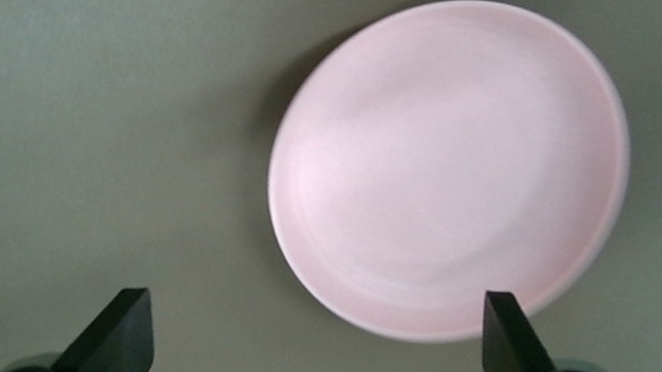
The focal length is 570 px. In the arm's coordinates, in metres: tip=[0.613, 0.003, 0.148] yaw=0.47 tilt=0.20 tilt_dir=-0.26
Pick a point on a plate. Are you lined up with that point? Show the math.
Plate: at (448, 169)
Where the gripper would land: (292, 172)
Offset right in the picture ≈ 0.089 m
Offset up in the picture ≈ -0.007 m
Picture right, in the arm's axes = (cos(yaw), sin(yaw)) = (cos(0.47), sin(0.47)) = (0.892, 0.453)
Picture up, in the arm's axes = (-sin(yaw), cos(yaw)) = (-0.453, 0.892)
Move = offset right × picture right + offset up × picture up = 0.089 × (0.892, 0.453) + (-0.007) × (-0.453, 0.892) = (0.083, 0.034) m
Goal = tip + move = (0.613, 0.003) + (0.083, 0.034) = (0.696, 0.037) m
Distance to move = √(0.083² + 0.034²) = 0.090 m
Lined up (within 0.02 m)? 0.090 ≥ 0.02, so no
